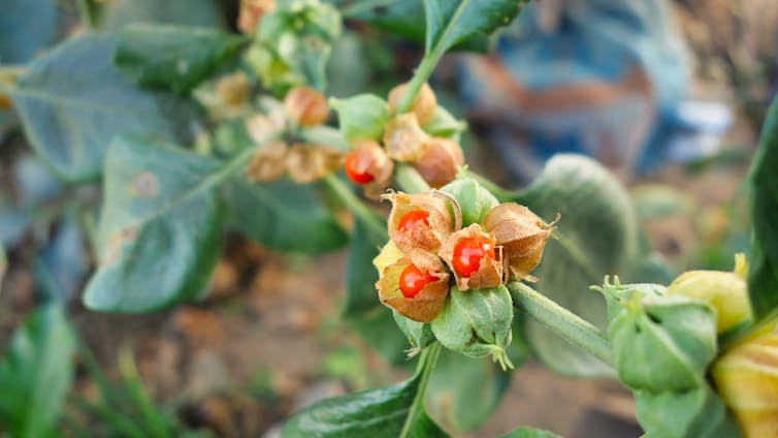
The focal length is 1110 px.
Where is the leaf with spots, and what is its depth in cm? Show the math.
Position in the image: (156, 226)
Edges: (135, 311), (172, 146)
Size in pixels = sqrt((172 - 135)^2 + (311 - 146)^2) = 169 px
Physical size: about 3.6 cm
Depth = focal length * physical size / size in pixels = 1110 * 3.6 / 169 = 23.6 cm
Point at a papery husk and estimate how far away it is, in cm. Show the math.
Position in the image: (519, 237)
Edges: (503, 204), (533, 278)
Size in pixels = sqrt((533 - 503)^2 + (278 - 204)^2) = 80 px
Physical size: about 1.2 cm
Depth = focal length * physical size / size in pixels = 1110 * 1.2 / 80 = 16.6 cm
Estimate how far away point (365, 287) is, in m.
0.252
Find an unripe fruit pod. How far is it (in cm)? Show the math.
Position in the image: (477, 323)
Edges: (439, 315), (510, 331)
Size in pixels = sqrt((510 - 439)^2 + (331 - 315)^2) = 73 px
Physical size: about 1.0 cm
Depth = focal length * physical size / size in pixels = 1110 * 1.0 / 73 = 15.2 cm
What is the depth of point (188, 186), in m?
0.238
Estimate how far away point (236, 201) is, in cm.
30.7
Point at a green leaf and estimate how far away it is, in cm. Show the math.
Position in the image: (580, 250)
Edges: (570, 374), (586, 159)
Size in pixels = sqrt((586 - 570)^2 + (374 - 159)^2) = 216 px
Physical size: about 4.7 cm
Depth = focal length * physical size / size in pixels = 1110 * 4.7 / 216 = 24.2 cm
